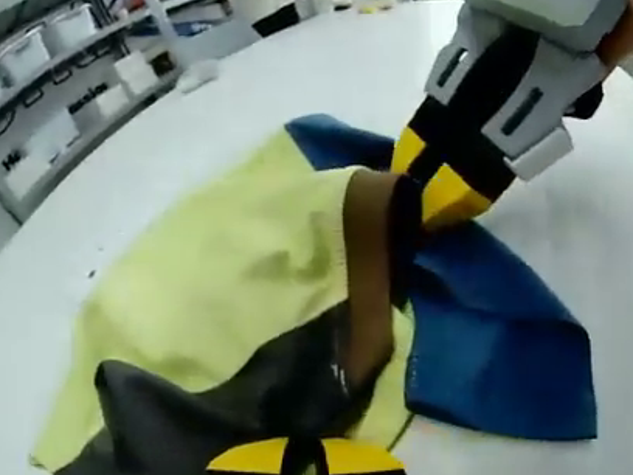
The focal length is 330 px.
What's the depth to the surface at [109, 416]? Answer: About 104 mm
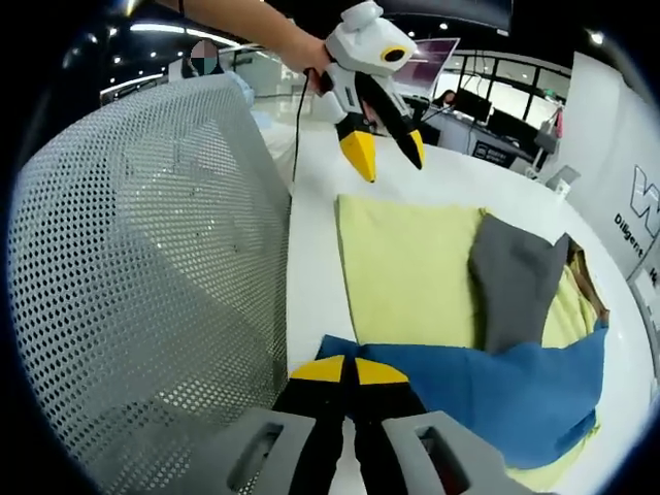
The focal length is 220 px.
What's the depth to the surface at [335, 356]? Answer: About 123 mm
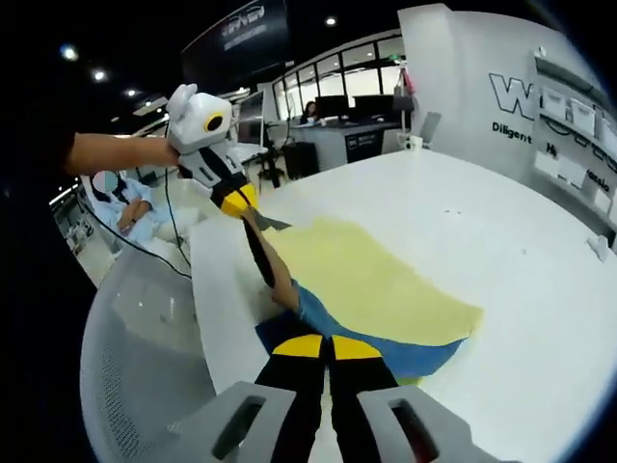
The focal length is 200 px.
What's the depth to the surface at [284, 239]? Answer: About 430 mm
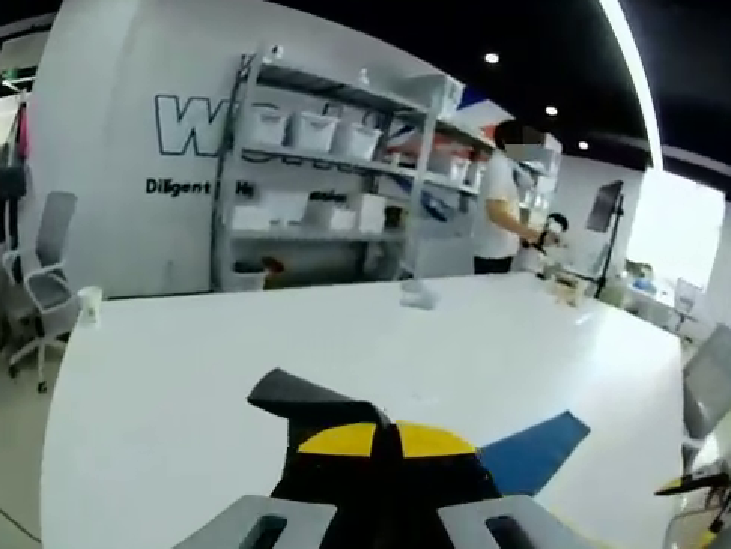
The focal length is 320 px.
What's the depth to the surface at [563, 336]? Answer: About 1006 mm
